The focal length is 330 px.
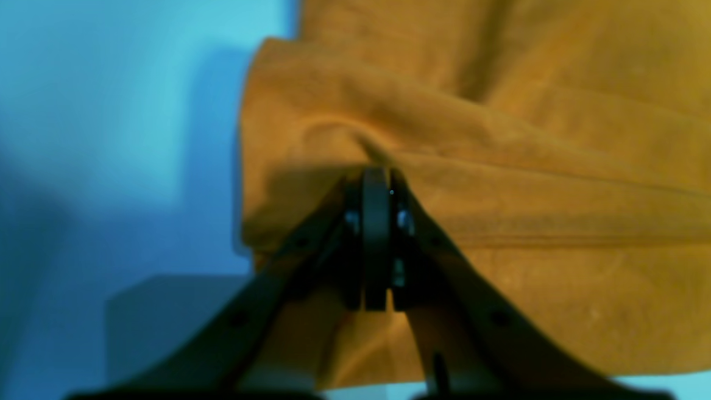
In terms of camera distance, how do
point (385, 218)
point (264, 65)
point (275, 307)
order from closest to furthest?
point (275, 307), point (385, 218), point (264, 65)

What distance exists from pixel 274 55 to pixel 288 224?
0.066m

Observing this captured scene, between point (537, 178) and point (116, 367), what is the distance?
0.628ft

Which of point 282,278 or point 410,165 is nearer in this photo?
point 282,278

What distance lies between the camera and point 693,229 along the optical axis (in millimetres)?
138

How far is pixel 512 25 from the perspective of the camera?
0.142 m

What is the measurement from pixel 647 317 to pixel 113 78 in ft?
0.812

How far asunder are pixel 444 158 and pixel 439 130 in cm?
1.2

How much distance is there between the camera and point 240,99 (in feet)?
0.440

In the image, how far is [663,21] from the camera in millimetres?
144

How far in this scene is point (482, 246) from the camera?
0.139 meters

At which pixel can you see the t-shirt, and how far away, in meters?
[523, 171], 0.139 meters

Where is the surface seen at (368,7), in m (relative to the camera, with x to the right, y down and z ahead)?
(0.006, -0.080, 0.140)

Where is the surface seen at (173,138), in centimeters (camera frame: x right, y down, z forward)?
(-7.2, -2.4, 13.6)

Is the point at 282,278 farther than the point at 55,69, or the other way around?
the point at 55,69

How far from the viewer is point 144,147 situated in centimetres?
13.6

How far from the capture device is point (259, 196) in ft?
0.441

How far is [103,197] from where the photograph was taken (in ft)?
0.445
